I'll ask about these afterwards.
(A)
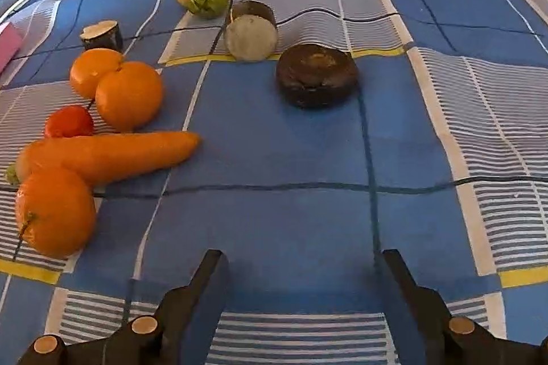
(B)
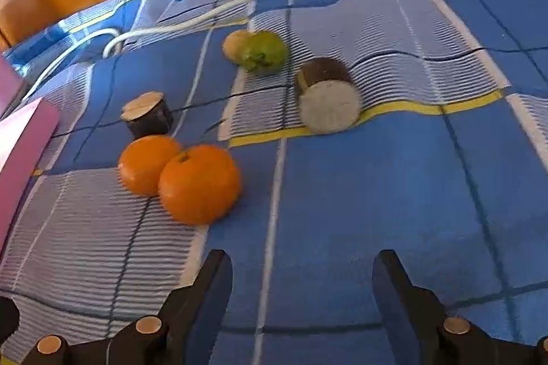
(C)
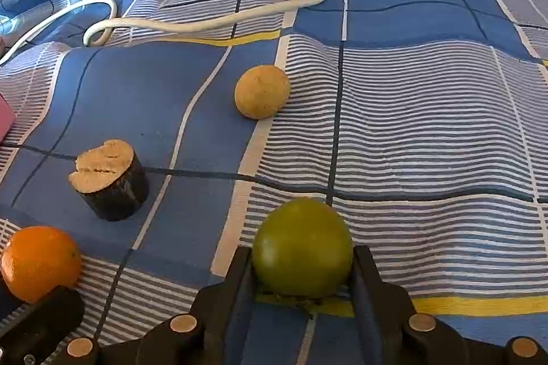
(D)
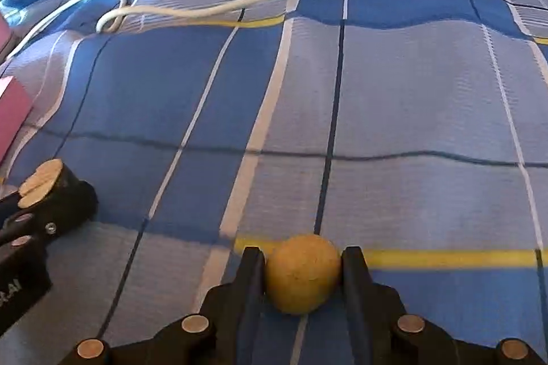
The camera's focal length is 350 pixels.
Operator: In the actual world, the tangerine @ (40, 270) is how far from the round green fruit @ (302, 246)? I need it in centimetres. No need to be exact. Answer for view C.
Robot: 11 centimetres
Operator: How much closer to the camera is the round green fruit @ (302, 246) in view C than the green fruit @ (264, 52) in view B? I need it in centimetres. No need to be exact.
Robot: 12 centimetres
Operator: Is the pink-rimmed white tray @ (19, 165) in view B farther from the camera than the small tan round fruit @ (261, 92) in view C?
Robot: yes
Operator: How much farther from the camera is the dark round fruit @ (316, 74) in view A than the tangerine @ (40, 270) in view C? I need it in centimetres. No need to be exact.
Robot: 7 centimetres
